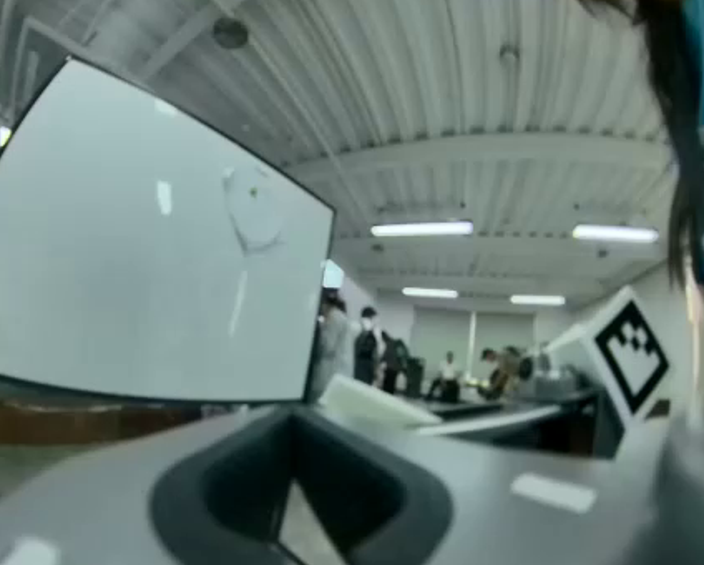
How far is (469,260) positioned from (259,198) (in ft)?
14.333

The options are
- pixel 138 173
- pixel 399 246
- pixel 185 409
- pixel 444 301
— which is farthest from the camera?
pixel 444 301

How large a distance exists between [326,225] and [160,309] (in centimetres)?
79.8

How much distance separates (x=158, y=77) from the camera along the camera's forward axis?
129.9 cm

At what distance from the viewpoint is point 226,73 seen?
145.3 centimetres

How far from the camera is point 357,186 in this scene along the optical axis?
115.55 inches

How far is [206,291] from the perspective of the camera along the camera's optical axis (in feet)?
2.186

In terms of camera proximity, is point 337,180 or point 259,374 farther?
point 337,180

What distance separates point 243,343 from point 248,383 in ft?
0.482

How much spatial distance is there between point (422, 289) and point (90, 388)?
197.30 inches

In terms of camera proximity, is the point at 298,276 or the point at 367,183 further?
the point at 367,183

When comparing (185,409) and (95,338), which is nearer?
(95,338)

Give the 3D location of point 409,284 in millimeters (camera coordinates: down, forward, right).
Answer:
(49, 5033, 1132)

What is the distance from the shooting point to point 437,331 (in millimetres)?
5069

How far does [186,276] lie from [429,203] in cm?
307.1

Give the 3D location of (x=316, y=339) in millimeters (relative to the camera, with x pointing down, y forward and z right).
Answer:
(252, 1075, -151)

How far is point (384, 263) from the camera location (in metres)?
4.948

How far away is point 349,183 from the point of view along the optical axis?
2.731 m

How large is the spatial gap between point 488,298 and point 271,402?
5.017 m

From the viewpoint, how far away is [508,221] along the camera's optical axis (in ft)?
10.621

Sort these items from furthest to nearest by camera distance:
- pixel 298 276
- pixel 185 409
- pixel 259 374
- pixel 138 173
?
pixel 185 409 > pixel 298 276 > pixel 259 374 > pixel 138 173

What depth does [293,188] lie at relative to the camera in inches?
38.78

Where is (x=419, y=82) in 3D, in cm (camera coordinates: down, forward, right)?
(-143.5, 157.3, 55.7)
